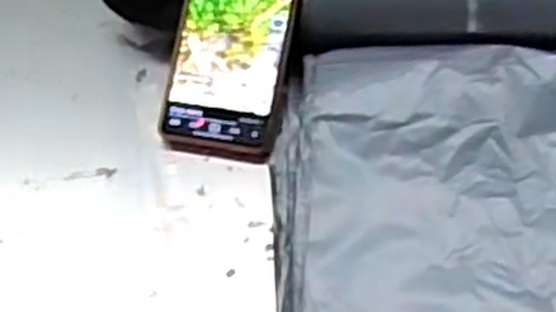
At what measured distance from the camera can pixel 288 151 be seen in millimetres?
557

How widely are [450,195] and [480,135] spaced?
1.81 inches

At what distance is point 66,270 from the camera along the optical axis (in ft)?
1.811

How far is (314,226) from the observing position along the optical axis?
0.522m

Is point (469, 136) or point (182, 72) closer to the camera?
point (469, 136)

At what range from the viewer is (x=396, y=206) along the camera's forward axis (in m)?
0.529

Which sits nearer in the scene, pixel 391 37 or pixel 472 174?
pixel 472 174

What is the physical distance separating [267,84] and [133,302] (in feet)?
0.553

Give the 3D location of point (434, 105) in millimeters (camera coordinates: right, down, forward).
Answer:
(98, -31, 558)

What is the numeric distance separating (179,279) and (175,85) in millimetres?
139

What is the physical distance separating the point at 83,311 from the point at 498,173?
0.262 metres

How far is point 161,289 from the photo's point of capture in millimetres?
536

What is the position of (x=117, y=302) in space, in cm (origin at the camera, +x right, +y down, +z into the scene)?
(-9.6, 8.8, 53.4)

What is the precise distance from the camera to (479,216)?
1.713 ft

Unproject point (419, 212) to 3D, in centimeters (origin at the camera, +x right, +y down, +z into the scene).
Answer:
(8.3, 3.3, 52.6)

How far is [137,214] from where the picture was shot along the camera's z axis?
0.573 metres

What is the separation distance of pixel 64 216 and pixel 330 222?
181 millimetres

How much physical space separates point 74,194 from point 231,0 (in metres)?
0.170

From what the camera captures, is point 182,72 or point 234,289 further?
point 182,72

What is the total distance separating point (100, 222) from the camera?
22.57 inches

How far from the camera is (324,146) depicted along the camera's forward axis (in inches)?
21.70
